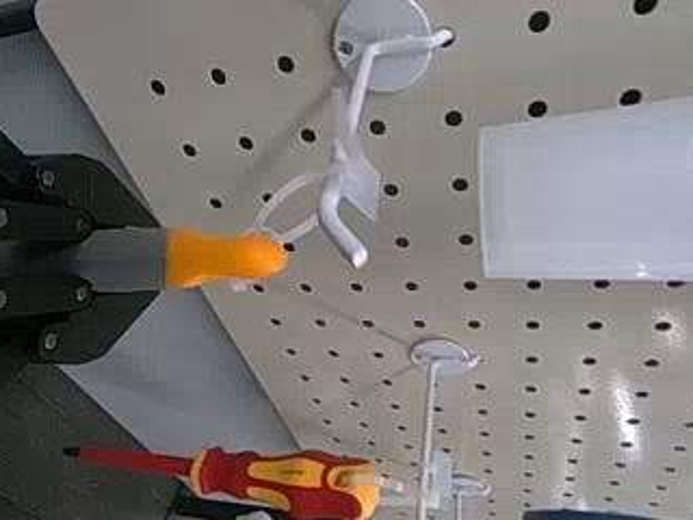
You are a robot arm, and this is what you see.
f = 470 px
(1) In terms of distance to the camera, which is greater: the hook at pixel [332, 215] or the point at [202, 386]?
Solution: the point at [202, 386]
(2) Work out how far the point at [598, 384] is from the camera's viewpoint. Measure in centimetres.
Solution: 25.6 cm
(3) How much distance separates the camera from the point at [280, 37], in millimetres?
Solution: 166 mm
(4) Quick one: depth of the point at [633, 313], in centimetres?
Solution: 21.5 cm
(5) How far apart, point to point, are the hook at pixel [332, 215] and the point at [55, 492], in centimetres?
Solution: 53.8 cm
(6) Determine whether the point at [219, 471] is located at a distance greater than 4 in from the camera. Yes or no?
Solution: yes
